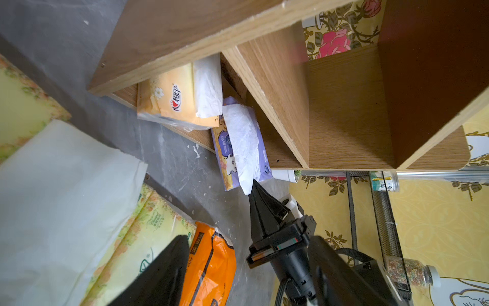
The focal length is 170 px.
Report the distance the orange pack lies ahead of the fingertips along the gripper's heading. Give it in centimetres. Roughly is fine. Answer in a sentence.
I'd say 7 centimeters.

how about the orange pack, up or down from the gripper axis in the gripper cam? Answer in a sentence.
The answer is down.

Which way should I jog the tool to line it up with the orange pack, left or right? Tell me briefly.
Hmm, left.

